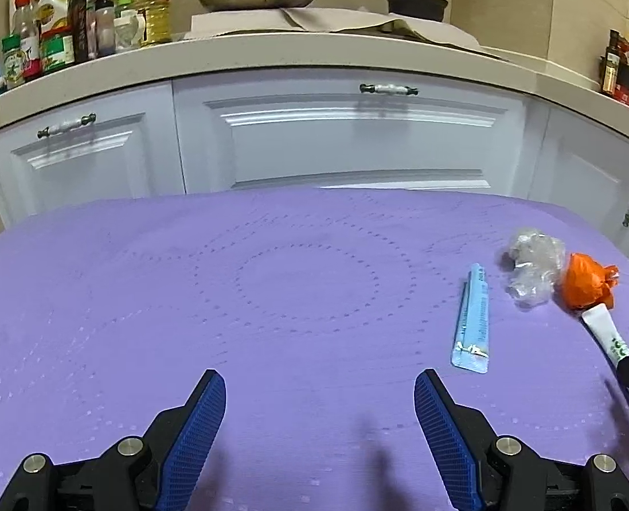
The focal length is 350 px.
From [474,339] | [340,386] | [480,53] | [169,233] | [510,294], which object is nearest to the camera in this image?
[340,386]

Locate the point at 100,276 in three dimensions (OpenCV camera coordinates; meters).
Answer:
(-0.175, 0.014, 0.251)

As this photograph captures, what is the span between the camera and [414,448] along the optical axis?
14.7cm

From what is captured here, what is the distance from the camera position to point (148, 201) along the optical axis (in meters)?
0.36

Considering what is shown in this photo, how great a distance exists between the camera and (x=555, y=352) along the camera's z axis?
0.19m

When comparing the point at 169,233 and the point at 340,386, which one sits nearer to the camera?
the point at 340,386

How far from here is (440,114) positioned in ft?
2.27

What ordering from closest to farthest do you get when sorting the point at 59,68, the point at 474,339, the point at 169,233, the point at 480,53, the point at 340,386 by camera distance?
the point at 340,386, the point at 474,339, the point at 169,233, the point at 59,68, the point at 480,53

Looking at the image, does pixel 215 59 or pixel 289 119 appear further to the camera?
pixel 289 119

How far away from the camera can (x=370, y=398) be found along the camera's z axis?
0.563ft

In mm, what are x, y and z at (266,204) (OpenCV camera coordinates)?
(-47, -51, 350)

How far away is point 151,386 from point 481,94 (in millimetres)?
815

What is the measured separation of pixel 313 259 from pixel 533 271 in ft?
0.56

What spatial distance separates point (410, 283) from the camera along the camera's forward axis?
25.1cm

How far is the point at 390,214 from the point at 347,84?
0.39 m

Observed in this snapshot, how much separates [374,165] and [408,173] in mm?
89

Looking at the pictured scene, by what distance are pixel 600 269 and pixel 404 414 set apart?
192 millimetres

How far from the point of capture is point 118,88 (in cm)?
49.0

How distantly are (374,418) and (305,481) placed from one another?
0.157ft

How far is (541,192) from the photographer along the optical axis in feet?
2.49

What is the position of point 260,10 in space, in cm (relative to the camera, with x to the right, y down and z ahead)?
(-12.1, -54.3, 63.9)

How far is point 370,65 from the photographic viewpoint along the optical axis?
0.58 m

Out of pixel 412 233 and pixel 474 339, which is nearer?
pixel 474 339
